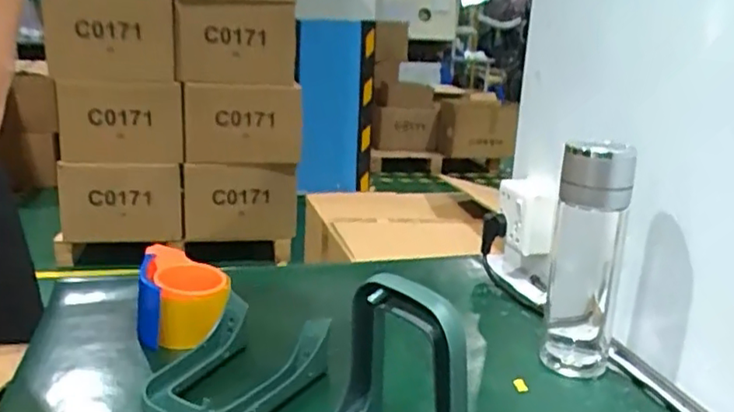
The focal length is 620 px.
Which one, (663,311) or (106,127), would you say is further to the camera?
(106,127)

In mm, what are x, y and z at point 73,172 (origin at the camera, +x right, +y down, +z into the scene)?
(-1169, -135, 2443)

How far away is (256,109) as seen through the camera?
2599mm

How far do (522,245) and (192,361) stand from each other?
18.19 inches

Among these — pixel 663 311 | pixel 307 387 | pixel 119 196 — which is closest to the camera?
pixel 307 387

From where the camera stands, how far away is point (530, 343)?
712mm

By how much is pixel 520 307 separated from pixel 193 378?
42.6 centimetres

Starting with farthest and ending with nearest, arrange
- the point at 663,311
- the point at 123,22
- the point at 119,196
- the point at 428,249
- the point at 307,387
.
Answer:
the point at 119,196, the point at 123,22, the point at 428,249, the point at 663,311, the point at 307,387

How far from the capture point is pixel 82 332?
0.704m

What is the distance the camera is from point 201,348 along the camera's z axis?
63.9cm

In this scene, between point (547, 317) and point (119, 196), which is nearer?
point (547, 317)

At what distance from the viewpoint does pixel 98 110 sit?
93.61 inches

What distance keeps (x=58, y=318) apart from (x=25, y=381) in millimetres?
127

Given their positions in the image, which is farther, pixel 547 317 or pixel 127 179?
pixel 127 179

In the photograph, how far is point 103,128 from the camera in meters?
2.413

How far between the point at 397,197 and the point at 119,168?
4.739 feet

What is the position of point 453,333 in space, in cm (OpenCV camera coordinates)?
(6.3, 9.2, 45.0)

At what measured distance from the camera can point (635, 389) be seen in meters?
0.623

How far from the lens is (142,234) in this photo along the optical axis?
270.4 cm

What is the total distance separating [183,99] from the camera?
2.710 meters

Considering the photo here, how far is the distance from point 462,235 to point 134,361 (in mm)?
624

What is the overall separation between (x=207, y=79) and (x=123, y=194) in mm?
581

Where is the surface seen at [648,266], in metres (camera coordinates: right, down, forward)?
(0.304, 0.065, 0.670)
